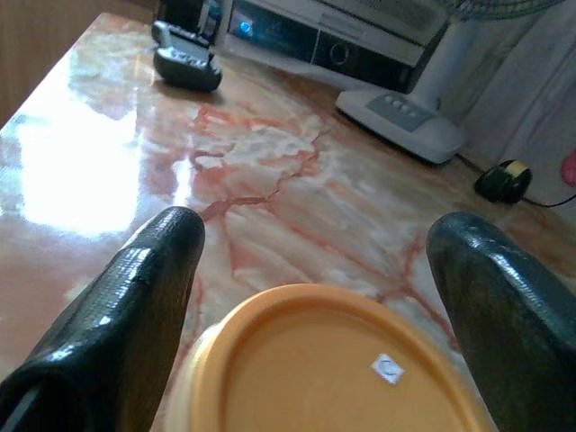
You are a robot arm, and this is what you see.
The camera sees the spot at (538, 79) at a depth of 74.3 cm.
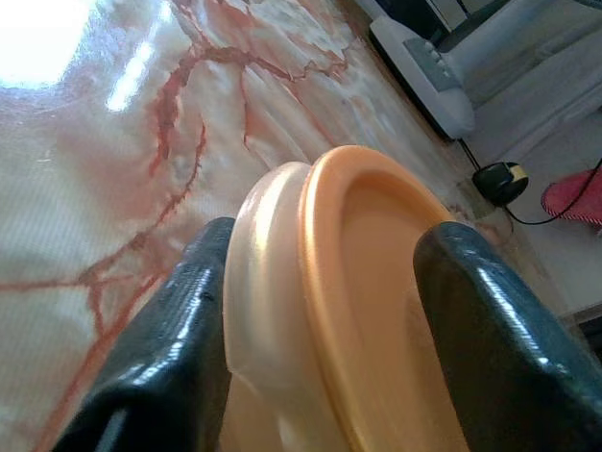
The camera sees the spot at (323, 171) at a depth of 9.1 cm.
